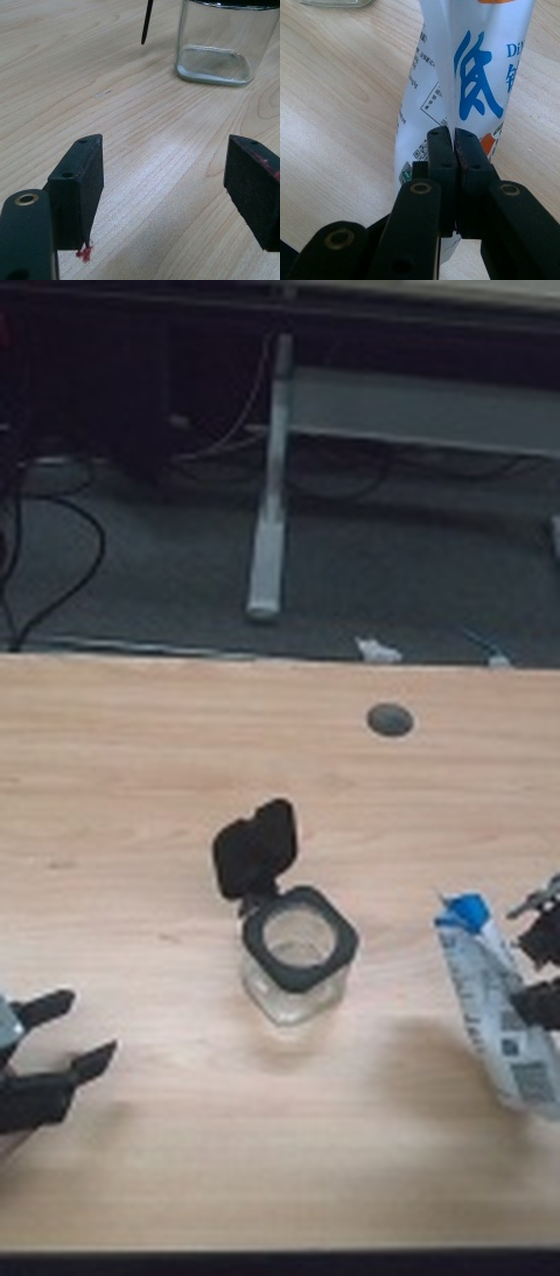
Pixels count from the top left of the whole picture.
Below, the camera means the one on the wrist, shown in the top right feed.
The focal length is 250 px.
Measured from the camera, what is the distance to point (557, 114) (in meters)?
0.206

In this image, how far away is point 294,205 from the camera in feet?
0.689

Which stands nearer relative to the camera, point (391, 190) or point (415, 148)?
point (415, 148)

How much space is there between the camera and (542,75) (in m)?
0.207

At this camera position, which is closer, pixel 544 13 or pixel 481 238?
pixel 481 238

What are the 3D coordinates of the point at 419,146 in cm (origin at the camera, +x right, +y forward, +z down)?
(0.0, 14.0, 0.4)

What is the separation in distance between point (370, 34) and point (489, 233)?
0.188 m

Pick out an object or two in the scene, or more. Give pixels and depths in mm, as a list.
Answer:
- pouch (474, 64): 113 mm

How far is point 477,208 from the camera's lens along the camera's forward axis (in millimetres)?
80

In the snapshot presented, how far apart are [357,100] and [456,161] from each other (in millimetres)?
143

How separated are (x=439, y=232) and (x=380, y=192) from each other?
15.2cm

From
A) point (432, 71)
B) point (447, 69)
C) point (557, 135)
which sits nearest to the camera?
point (447, 69)

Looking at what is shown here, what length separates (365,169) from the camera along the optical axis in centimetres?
20.9

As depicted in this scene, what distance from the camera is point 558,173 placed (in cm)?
20.6

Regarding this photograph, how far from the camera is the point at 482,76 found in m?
0.116

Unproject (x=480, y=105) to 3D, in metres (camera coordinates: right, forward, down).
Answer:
(0.030, 0.124, -0.017)

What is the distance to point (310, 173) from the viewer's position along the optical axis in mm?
210

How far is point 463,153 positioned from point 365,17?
171mm
